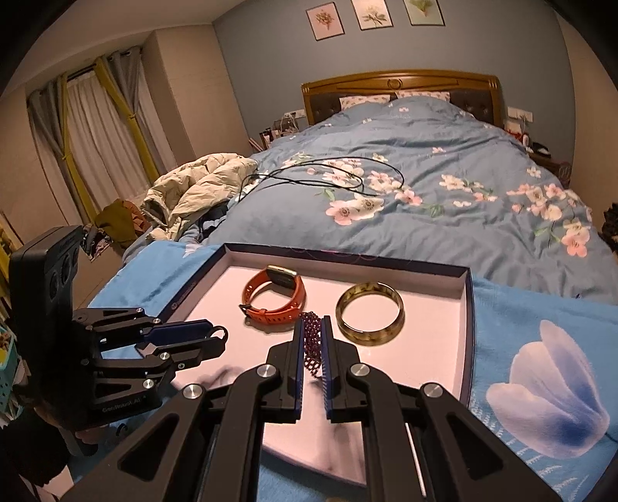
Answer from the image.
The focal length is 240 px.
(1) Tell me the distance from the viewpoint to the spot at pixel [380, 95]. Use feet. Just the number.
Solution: 5.0
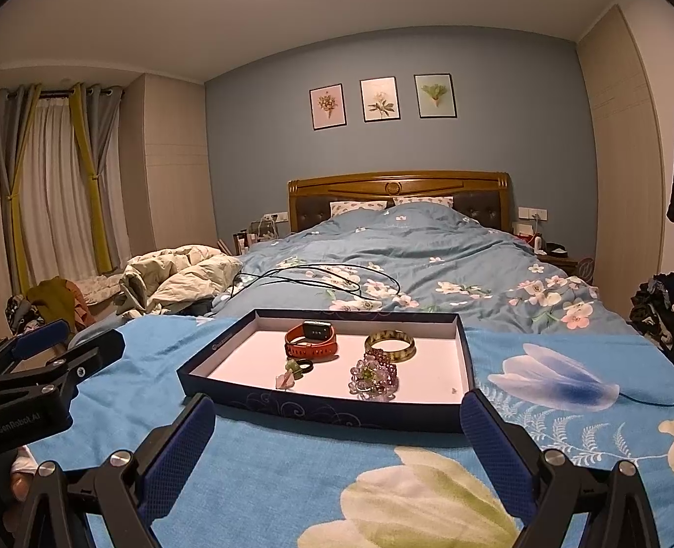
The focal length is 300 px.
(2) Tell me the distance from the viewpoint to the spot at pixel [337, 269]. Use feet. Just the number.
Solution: 3.2
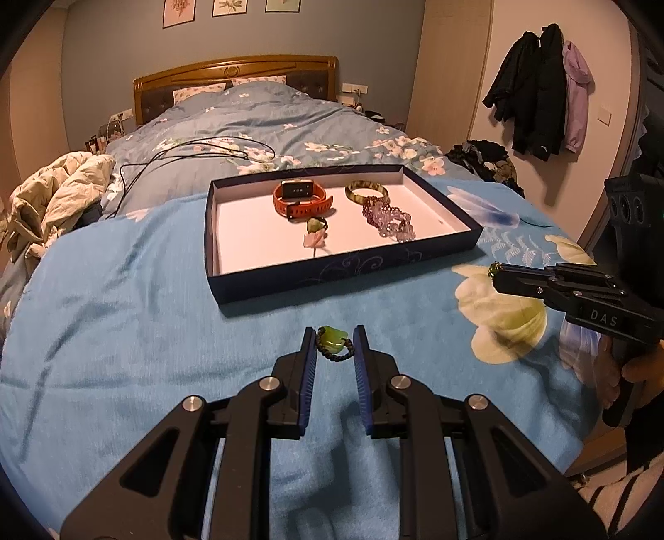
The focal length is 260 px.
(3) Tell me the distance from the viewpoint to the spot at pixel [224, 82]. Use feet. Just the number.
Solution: 5.0
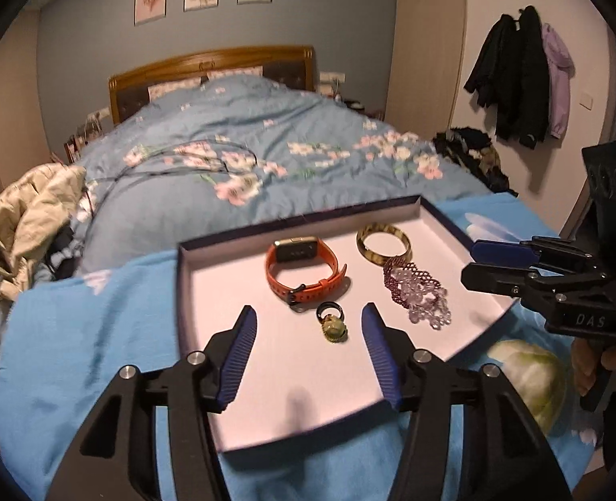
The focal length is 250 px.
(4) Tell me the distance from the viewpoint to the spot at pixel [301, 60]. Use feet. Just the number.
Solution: 5.4
